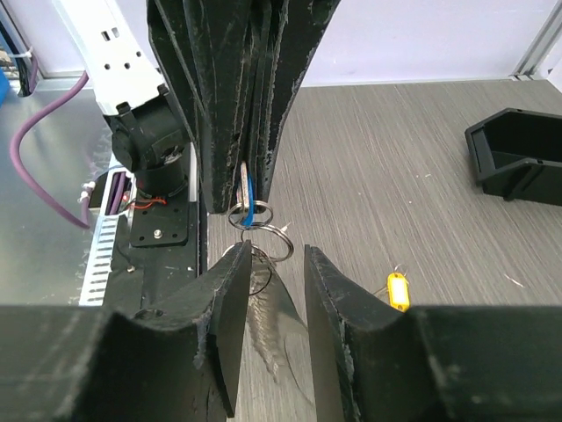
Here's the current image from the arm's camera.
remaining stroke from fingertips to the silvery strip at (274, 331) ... 0.055 metres
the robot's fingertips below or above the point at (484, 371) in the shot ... above
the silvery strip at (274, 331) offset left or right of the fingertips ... left 0.006 metres
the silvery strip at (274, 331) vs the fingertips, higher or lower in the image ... lower
